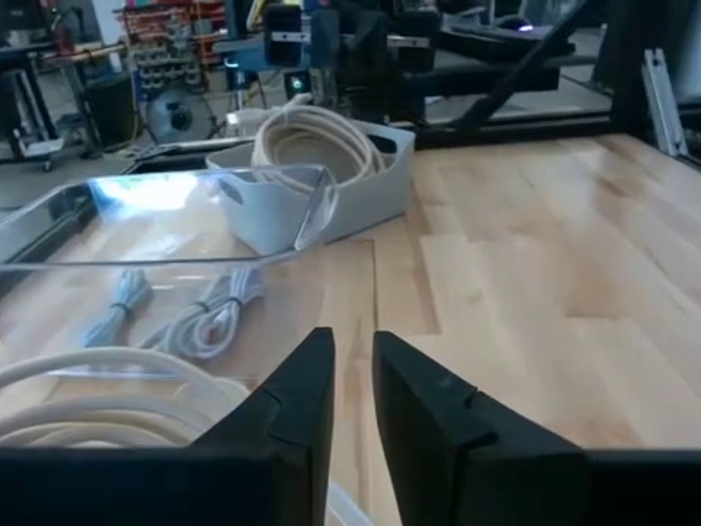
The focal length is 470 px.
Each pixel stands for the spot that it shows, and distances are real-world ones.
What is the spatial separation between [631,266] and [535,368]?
105mm

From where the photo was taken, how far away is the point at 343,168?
15.57 inches

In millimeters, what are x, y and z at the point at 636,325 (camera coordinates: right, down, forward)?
(154, 34, 268)

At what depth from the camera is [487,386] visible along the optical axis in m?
0.246

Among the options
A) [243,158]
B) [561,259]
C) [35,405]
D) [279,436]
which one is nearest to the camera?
[279,436]

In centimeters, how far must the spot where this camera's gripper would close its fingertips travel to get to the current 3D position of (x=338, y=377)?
15.6

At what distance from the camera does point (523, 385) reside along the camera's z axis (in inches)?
9.66

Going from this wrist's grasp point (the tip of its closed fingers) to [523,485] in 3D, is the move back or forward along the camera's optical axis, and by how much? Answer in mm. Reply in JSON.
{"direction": "back", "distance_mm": 64}

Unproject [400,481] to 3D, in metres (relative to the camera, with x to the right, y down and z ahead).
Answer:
(0.009, 0.039, 0.084)

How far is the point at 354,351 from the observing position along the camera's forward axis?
0.269 m

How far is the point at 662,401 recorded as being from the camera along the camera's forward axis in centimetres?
23.3

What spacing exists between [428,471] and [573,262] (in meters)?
0.273

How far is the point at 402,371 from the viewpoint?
8.3 cm

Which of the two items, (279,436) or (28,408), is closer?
(279,436)

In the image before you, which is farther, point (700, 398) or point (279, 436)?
point (700, 398)

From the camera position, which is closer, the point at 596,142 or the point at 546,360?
the point at 546,360

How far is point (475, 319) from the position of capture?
281 millimetres

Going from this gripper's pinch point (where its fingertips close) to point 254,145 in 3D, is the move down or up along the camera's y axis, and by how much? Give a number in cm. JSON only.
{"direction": "up", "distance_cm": 12.2}

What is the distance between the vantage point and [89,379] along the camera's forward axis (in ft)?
0.902

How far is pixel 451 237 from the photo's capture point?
343 millimetres

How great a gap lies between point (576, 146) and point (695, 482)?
45.8cm

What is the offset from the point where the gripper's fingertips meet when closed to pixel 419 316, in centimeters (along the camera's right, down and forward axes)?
(4.0, 1.2, 17.6)

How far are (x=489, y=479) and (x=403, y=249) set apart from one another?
28.9 centimetres

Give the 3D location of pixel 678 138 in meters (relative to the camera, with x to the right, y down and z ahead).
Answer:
(0.286, -0.109, 0.439)

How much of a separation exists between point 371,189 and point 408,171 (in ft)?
0.131

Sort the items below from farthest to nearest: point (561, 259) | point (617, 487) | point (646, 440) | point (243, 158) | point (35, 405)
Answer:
point (243, 158)
point (561, 259)
point (35, 405)
point (646, 440)
point (617, 487)

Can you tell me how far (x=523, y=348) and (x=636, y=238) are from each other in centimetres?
12.8
